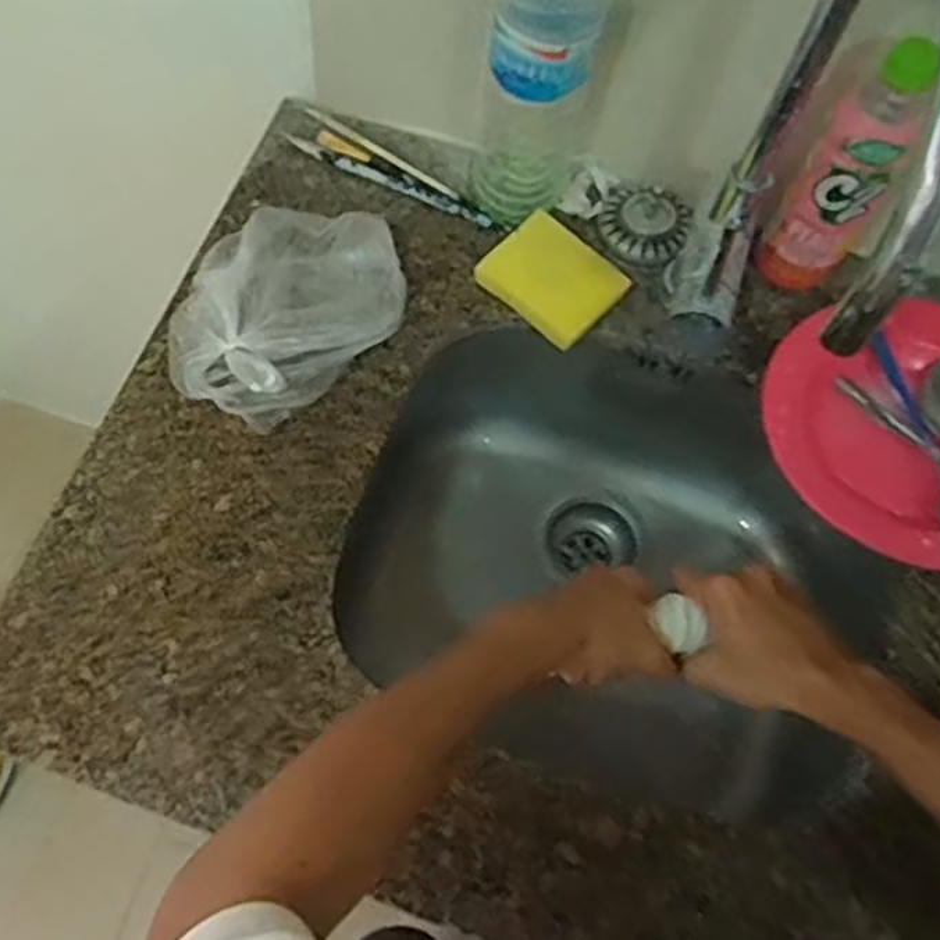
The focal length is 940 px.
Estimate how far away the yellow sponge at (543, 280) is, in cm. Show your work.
Edge pixels: (503, 238), (602, 317)
Actual size ≈ 10.0 cm
Size in pixels = √((602 − 503)² + (317 − 238)²) = 127 px
Depth = focal length × actual size ÷ size in pixels = 940 × 10.0 ÷ 127 = 74.0 cm
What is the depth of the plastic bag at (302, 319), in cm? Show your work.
Edge pixels: (169, 319), (403, 319)
Actual size ≈ 18.2 cm
Size in pixels = 403 − 169 = 234 px
Depth = focal length × actual size ÷ size in pixels = 940 × 18.2 ÷ 234 = 73.1 cm
